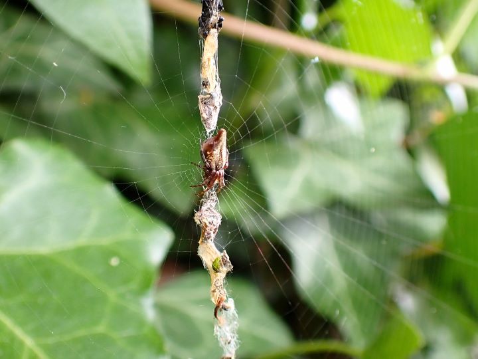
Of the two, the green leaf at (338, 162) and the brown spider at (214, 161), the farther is the green leaf.
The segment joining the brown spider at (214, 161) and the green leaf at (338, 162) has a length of 3 cm.
